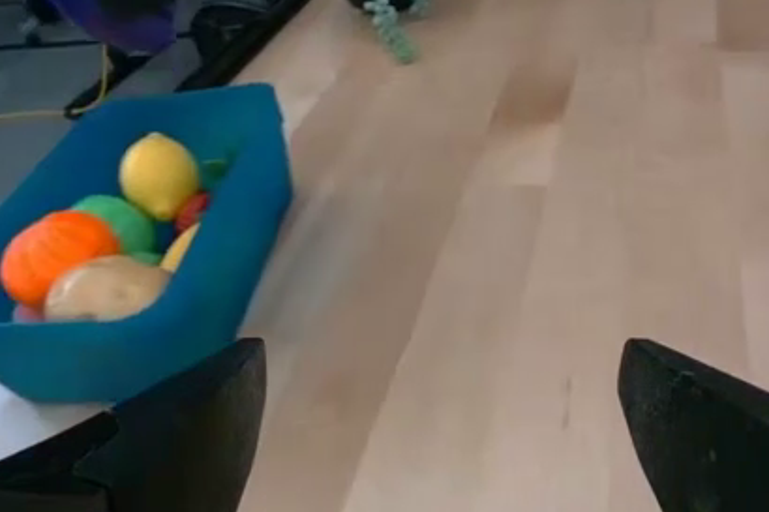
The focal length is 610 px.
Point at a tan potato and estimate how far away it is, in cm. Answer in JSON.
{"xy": [109, 287], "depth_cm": 24.9}
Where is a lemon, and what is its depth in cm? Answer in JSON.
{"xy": [158, 173], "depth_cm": 34.1}
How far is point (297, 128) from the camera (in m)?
0.445
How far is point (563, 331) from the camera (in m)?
0.267
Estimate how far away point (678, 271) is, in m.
0.280
